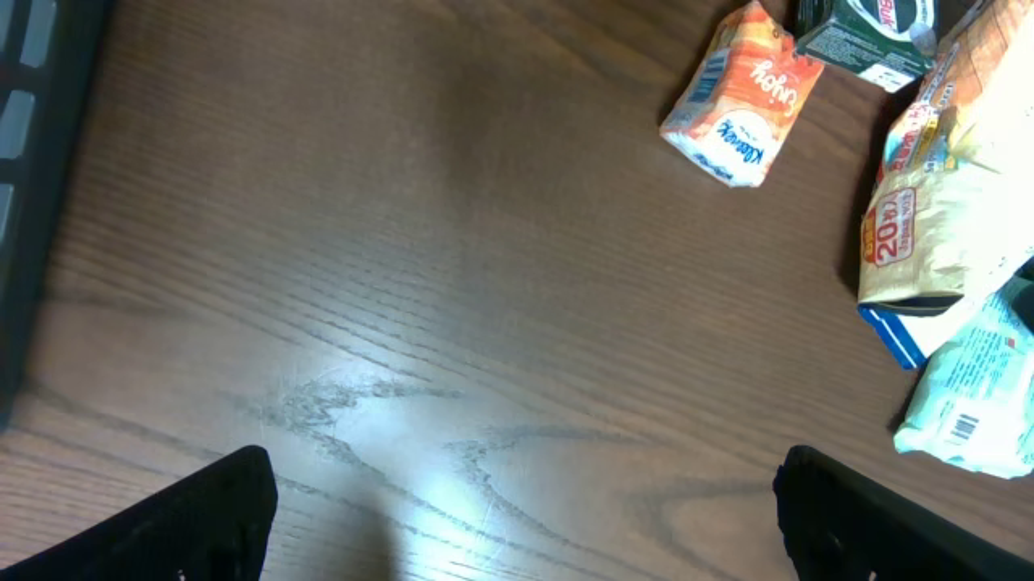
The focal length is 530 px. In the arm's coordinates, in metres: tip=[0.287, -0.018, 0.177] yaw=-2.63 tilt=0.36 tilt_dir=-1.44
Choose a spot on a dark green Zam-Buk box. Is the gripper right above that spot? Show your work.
Dark green Zam-Buk box: pixel (870, 37)
Where the gripper would land: (469, 313)
Gap right in the picture ~ 0.181 m
Gap up in the picture ~ 0.134 m
Picture right, in the arm's axes = (cos(yaw), sin(yaw)) = (cos(-2.63), sin(-2.63)) = (-0.872, -0.490)
Picture up, in the arm's axes = (-sin(yaw), cos(yaw)) = (0.490, -0.872)
Move = gap right * picture right + gap up * picture up = 0.181 * (-0.872, -0.490) + 0.134 * (0.490, -0.872) = (-0.092, -0.206) m
Target = tip + move = (0.287, -0.018) + (-0.092, -0.206) = (0.195, -0.224) m
Distance to move = sqrt((-0.092)**2 + (-0.206)**2) = 0.226 m
Lined up (within 0.02 m)? 0.226 >= 0.02, so no
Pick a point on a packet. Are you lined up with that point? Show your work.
Packet: pixel (731, 120)
Where the gripper would land: (469, 313)
Gap right in the picture ~ 0.120 m
Gap up in the picture ~ 0.097 m
Picture right, in the arm's axes = (cos(yaw), sin(yaw)) = (cos(-2.63), sin(-2.63)) = (-0.872, -0.490)
Picture up, in the arm's axes = (-sin(yaw), cos(yaw)) = (0.490, -0.872)
Move = gap right * picture right + gap up * picture up = 0.120 * (-0.872, -0.490) + 0.097 * (0.490, -0.872) = (-0.057, -0.143) m
Target = tip + move = (0.287, -0.018) + (-0.057, -0.143) = (0.230, -0.161) m
Distance to move = sqrt((-0.057)**2 + (-0.143)**2) = 0.154 m
Lined up (within 0.02 m)? 0.154 >= 0.02, so no
